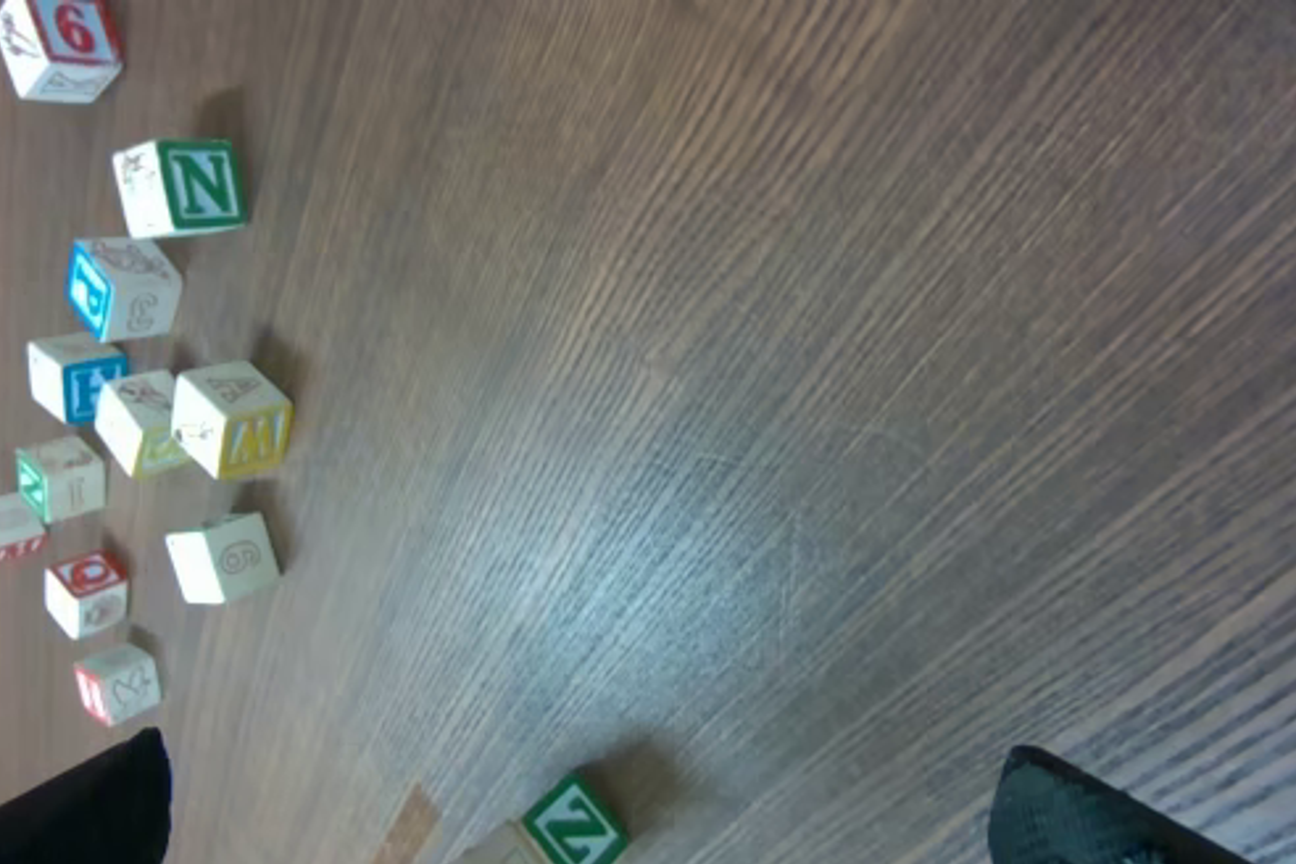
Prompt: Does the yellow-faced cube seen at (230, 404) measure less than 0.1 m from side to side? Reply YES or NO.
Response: YES

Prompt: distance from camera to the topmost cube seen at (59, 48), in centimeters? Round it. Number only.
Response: 32

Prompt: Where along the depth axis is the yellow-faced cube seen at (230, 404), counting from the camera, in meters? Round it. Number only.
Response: 0.31

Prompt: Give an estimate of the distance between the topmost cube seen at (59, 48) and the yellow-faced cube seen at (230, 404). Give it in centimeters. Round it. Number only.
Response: 15

